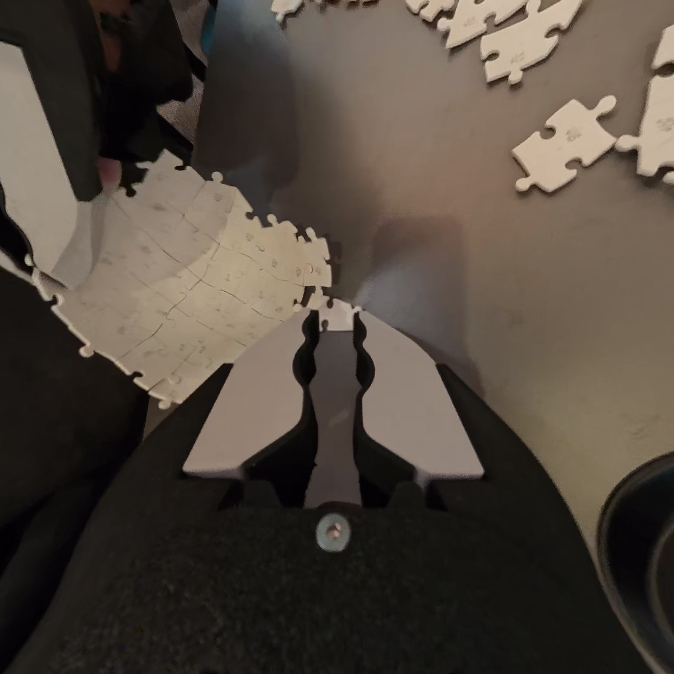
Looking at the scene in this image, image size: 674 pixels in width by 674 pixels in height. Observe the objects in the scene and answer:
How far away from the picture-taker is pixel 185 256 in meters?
0.170

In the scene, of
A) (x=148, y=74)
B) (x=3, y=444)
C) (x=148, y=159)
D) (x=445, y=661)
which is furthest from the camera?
(x=3, y=444)

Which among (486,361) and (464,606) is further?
(486,361)

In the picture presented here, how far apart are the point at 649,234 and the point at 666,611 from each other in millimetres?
128

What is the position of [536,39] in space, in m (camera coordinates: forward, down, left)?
(0.127, -0.134, -0.090)

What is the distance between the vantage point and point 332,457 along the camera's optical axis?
168mm

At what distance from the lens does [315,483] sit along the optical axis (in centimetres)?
17.3

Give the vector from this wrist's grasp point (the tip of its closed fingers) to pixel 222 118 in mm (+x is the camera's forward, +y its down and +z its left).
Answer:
(97, -175, 97)

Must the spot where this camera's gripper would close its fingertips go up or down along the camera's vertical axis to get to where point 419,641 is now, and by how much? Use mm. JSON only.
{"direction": "down", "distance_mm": 52}

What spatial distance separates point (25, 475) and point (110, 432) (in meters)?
0.056

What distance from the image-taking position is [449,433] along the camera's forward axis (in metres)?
0.071

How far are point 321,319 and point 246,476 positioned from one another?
123 mm

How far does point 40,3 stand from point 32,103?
2.5cm

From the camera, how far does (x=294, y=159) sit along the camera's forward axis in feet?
0.649

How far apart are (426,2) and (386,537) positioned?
245mm

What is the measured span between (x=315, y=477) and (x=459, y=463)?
129 mm

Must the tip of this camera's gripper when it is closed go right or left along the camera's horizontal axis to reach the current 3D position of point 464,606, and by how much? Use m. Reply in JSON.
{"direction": "right", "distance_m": 0.019}

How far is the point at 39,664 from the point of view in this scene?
0.039 meters

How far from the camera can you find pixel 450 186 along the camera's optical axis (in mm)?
144

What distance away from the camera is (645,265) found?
10.7 cm

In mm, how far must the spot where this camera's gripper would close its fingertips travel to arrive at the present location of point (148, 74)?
159

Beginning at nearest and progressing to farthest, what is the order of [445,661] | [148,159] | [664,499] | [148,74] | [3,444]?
[445,661] < [664,499] < [148,159] < [148,74] < [3,444]

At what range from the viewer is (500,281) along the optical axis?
0.429 ft

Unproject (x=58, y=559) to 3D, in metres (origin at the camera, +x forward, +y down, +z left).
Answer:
(0.213, 0.167, 0.209)

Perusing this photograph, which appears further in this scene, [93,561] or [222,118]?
[222,118]

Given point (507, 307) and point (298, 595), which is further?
point (507, 307)

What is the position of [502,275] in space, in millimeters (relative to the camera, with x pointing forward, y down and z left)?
(131, -28, -76)
